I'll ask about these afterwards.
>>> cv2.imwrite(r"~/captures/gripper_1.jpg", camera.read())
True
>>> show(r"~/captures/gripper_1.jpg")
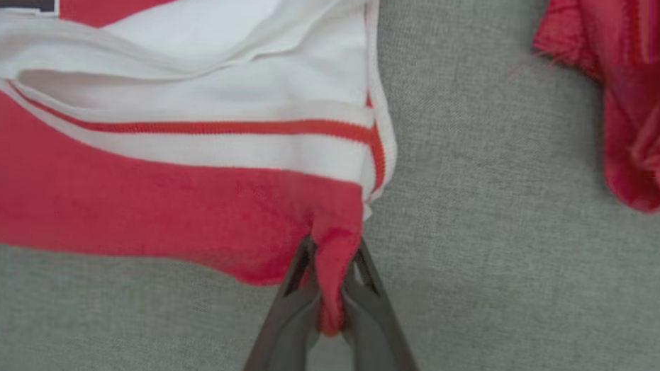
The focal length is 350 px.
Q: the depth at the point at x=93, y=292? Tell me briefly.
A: I'd say 5.7 in.
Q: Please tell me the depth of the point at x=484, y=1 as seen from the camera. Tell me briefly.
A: I'd say 5.1 in.
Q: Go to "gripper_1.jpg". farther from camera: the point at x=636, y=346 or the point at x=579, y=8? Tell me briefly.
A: Farther: the point at x=636, y=346
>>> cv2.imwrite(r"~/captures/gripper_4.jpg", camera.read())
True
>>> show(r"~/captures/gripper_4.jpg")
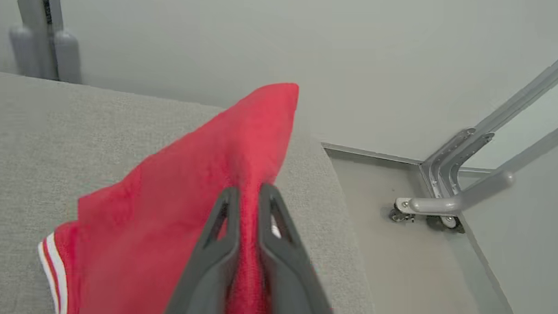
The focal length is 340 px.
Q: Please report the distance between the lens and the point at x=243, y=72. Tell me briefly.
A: Depth: 22.0 in.
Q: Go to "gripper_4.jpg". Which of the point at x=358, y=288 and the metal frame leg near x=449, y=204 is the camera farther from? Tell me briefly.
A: It's the metal frame leg near x=449, y=204.
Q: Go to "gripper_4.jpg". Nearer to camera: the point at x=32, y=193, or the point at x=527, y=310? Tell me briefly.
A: The point at x=32, y=193, by the look of it.
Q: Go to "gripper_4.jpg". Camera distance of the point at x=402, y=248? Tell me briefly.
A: Maybe 33.2 in.
